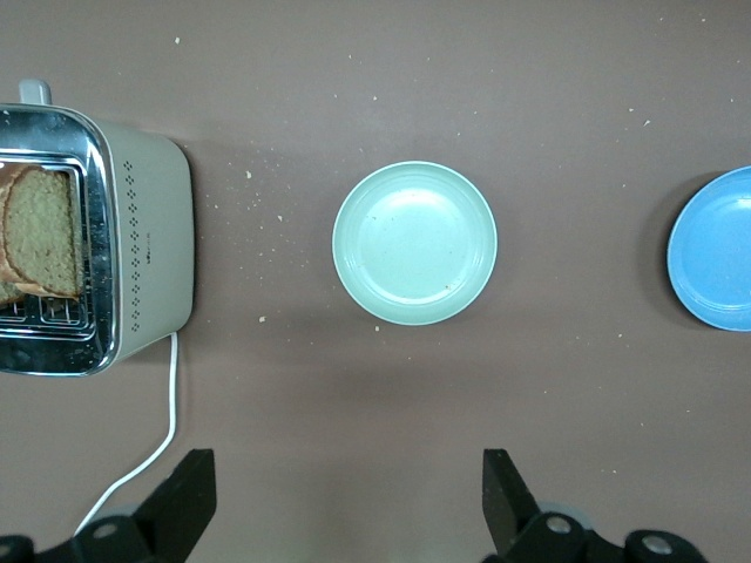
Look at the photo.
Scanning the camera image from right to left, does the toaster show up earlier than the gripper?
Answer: No
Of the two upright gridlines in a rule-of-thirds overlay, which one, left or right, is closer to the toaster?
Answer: Left
